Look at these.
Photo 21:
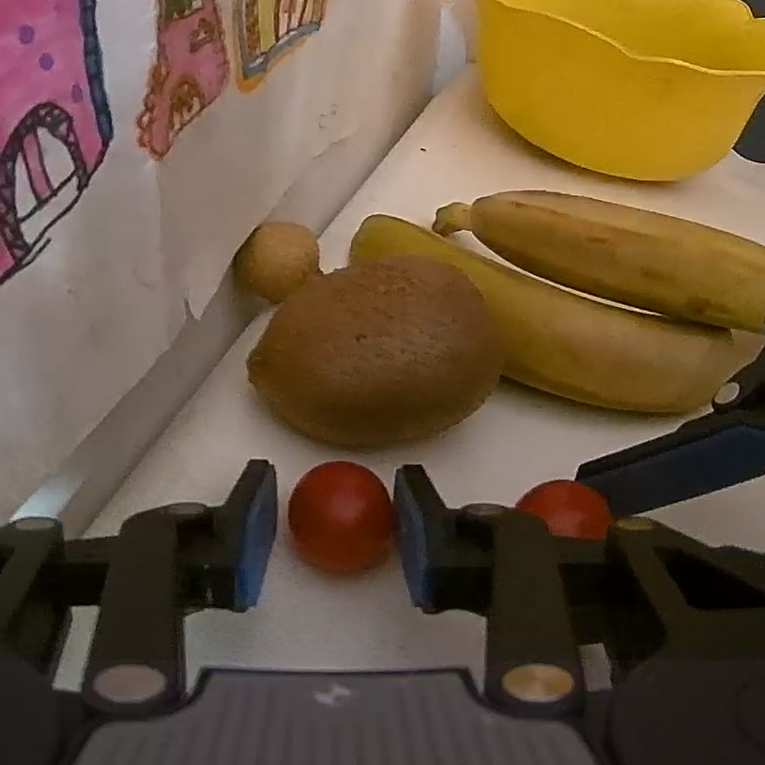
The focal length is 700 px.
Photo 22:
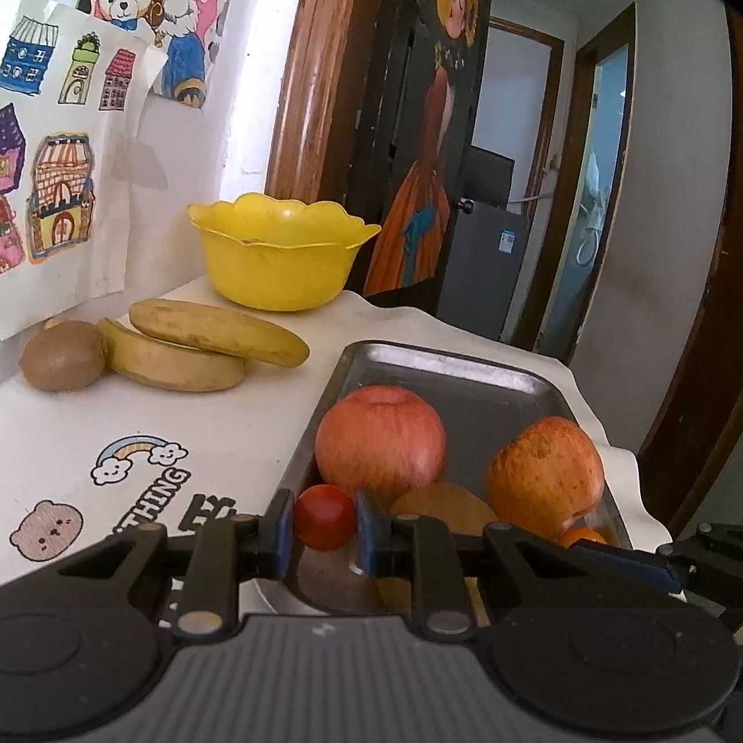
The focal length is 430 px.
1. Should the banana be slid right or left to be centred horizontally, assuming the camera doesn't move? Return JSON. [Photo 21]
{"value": "left"}
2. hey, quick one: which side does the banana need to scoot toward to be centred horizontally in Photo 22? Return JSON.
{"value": "right"}
